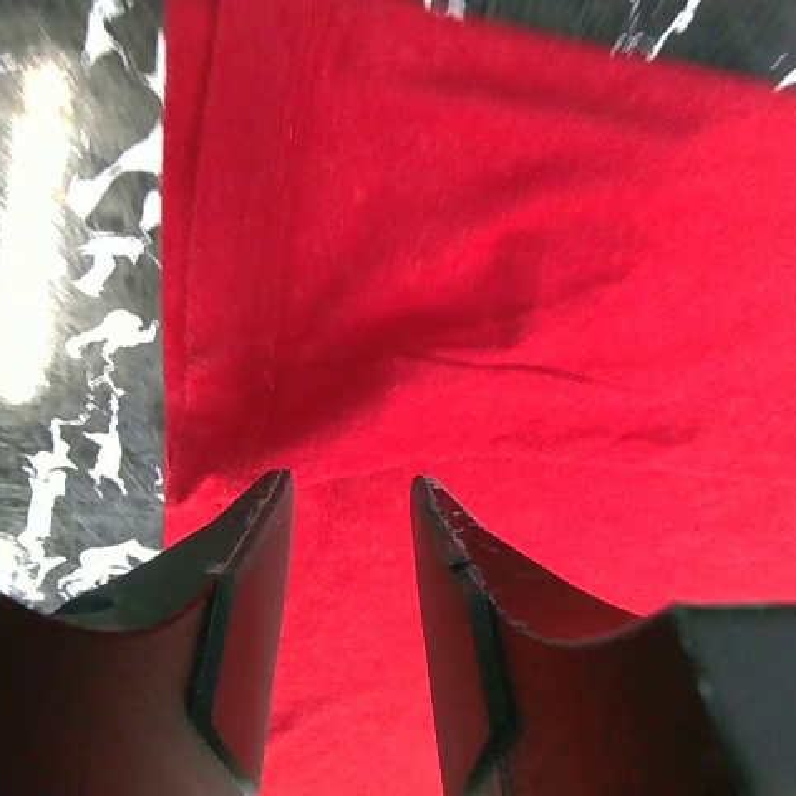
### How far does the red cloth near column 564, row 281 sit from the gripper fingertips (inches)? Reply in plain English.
Close to 3 inches.

